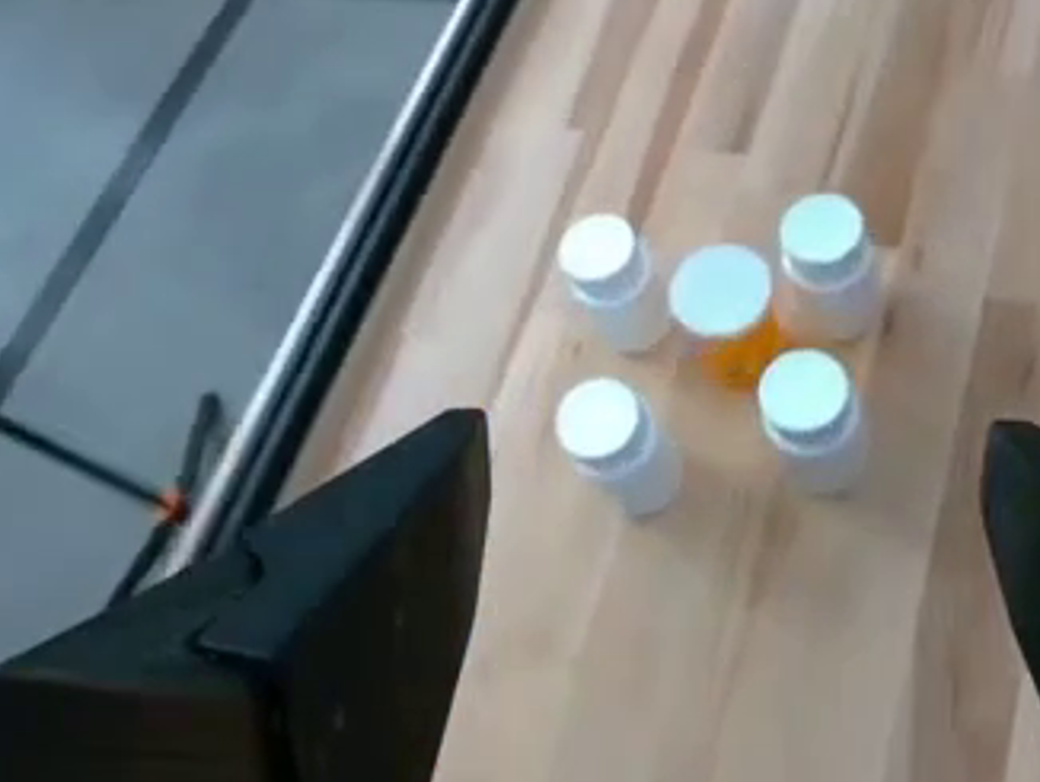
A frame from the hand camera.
From the image, the width of the white cap @ 719,295 is estimated at 4 centimeters.
In this image, the depth of the white cap @ 719,295 is roughly 44 centimeters.
